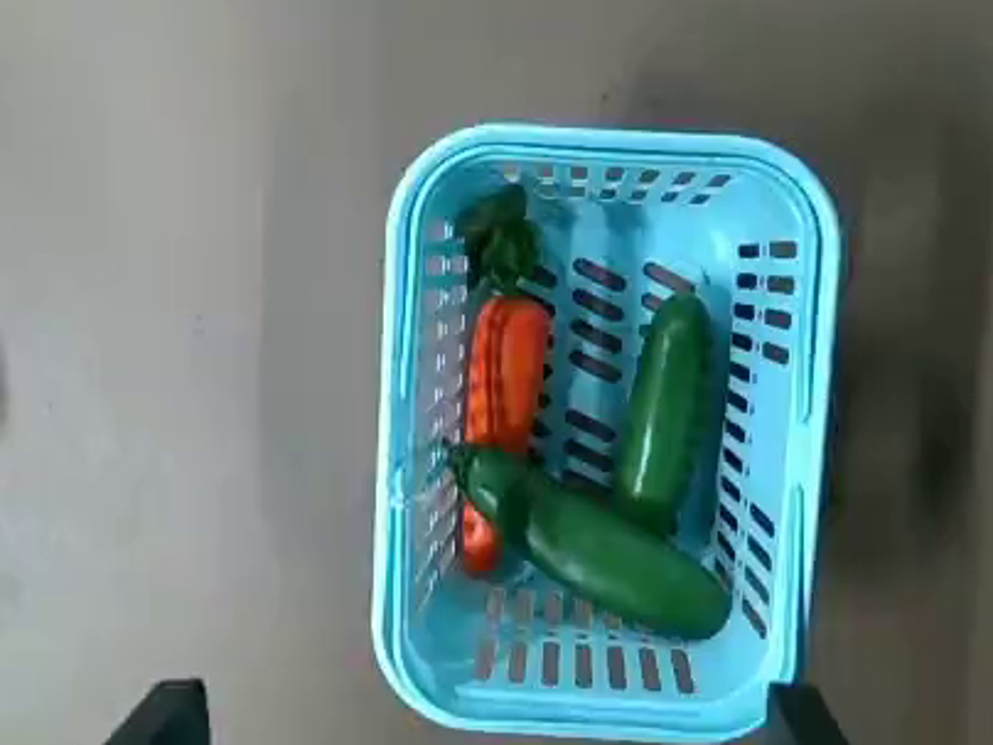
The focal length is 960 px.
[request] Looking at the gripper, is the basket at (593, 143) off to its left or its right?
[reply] right
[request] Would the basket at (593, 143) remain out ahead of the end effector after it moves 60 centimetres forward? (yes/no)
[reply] no
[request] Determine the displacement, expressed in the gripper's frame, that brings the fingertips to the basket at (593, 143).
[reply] right by 2.8 centimetres; up by 11.7 centimetres; forward by 27.1 centimetres
